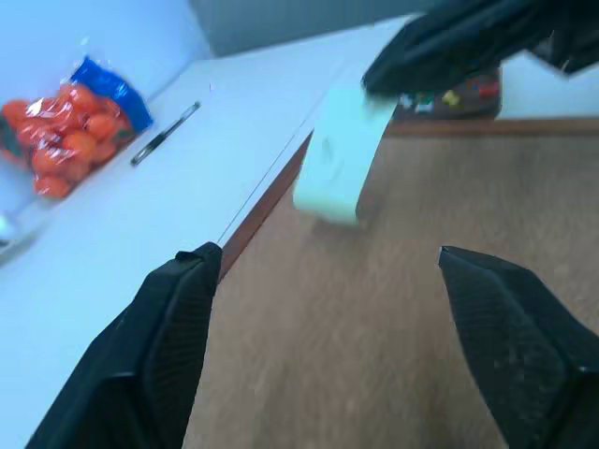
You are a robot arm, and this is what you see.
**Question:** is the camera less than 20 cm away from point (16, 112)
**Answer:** no

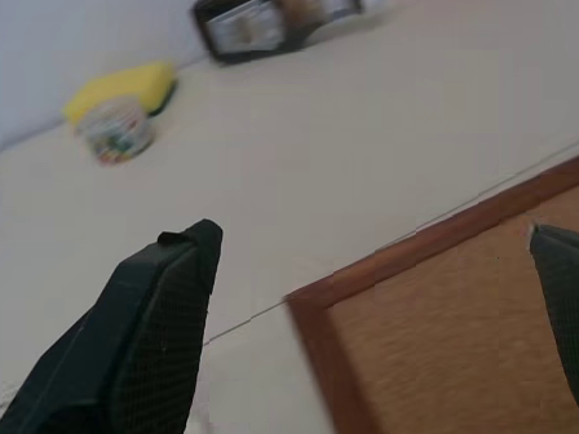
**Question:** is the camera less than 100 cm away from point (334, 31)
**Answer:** yes

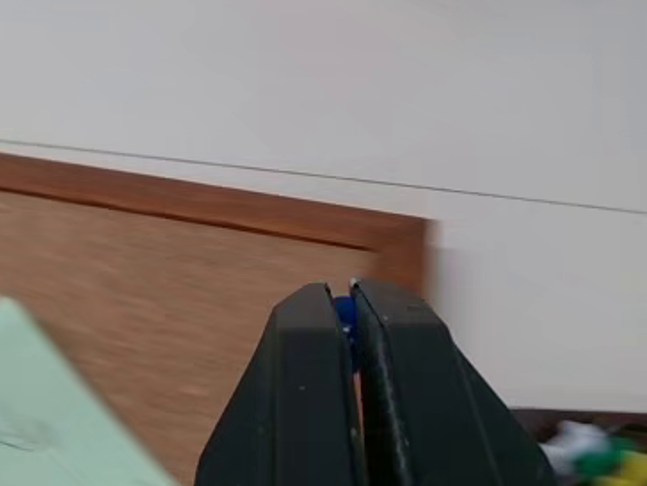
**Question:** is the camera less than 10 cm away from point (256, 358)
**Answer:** yes

